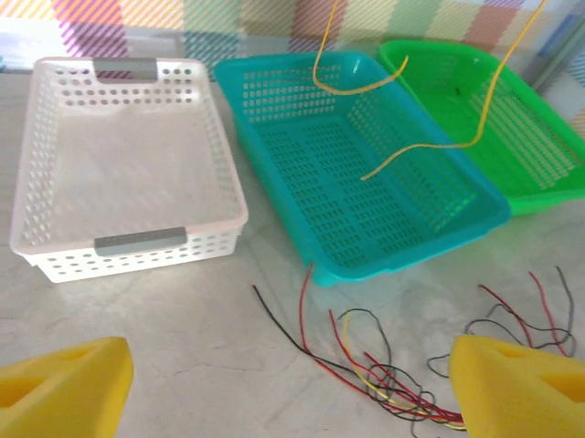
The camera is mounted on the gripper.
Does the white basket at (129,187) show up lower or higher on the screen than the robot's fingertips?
In the image, the white basket at (129,187) appears higher than the robot's fingertips.
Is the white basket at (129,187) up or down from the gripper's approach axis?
It's down.
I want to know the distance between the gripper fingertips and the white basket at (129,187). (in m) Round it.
Looks like 0.42 metres.
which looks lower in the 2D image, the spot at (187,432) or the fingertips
In the 2D image, the spot at (187,432) appears lower than the fingertips.
